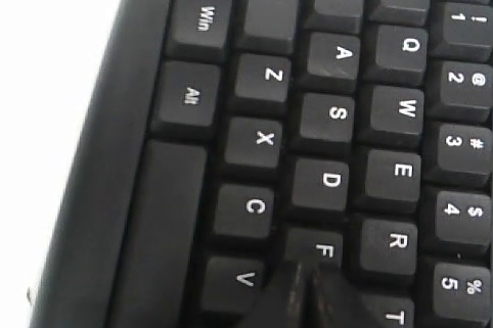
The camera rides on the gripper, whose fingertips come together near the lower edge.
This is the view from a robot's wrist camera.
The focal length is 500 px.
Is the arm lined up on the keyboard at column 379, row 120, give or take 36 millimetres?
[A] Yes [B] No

[B]

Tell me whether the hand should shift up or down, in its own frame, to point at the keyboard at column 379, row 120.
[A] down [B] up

[B]

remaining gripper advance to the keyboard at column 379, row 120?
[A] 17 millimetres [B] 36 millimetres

[B]

